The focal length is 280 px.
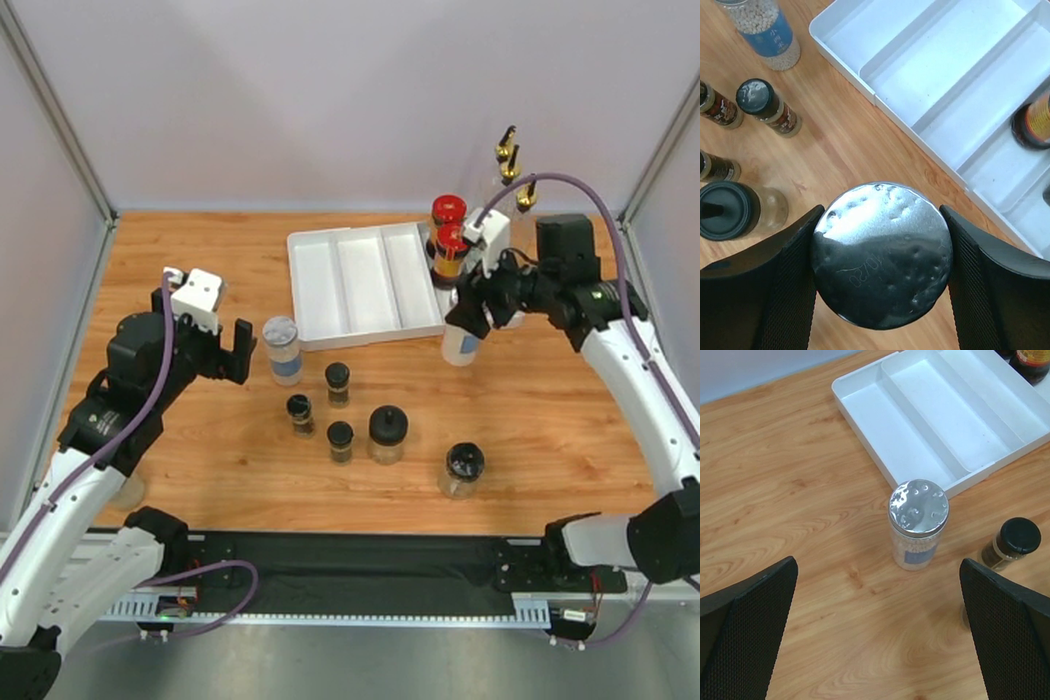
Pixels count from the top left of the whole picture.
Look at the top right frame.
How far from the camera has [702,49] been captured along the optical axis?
42.8 cm

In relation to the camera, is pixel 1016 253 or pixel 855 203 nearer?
pixel 1016 253

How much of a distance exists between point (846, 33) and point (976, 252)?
41.4cm

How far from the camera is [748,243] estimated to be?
0.389 m

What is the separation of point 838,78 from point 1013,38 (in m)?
0.263

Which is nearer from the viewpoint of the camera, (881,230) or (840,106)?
(881,230)

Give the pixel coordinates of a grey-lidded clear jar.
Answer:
(882, 253)

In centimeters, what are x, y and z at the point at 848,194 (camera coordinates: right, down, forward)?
(-1.1, 0.8, 11.4)

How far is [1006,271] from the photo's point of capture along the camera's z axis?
0.212 ft

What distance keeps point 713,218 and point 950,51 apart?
0.371 metres

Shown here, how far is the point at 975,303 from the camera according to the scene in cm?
8.4

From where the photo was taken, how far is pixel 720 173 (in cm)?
35.9

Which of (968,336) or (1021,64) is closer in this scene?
(968,336)

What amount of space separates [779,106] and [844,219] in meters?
0.258

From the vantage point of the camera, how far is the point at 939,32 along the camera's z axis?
41.0 cm

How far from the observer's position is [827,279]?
107mm

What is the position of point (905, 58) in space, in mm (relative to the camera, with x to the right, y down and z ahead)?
(45, -169, 406)

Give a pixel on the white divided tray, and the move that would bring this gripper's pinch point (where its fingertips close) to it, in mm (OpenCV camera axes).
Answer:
(842, 64), offset (-47, -164, 221)

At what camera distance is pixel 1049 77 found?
0.375 m
